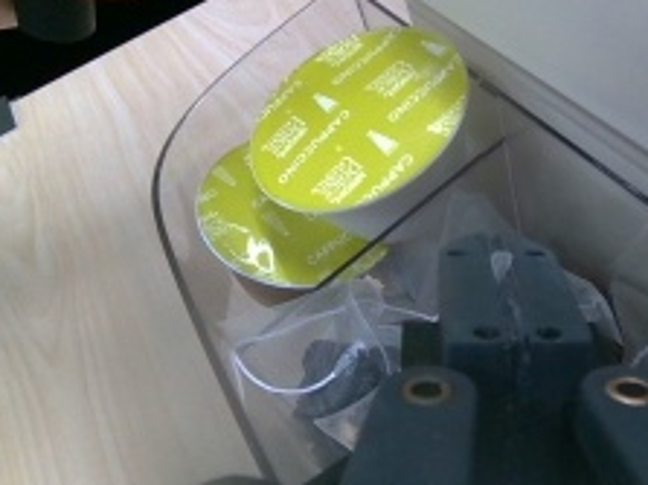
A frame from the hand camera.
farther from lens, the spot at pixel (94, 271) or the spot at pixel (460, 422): the spot at pixel (94, 271)
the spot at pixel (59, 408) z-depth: 277 millimeters
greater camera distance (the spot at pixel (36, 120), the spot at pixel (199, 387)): the spot at pixel (36, 120)
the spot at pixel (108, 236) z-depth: 338 millimeters
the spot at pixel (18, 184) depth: 399 millimeters
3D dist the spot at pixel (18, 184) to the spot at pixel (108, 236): 95 millimeters
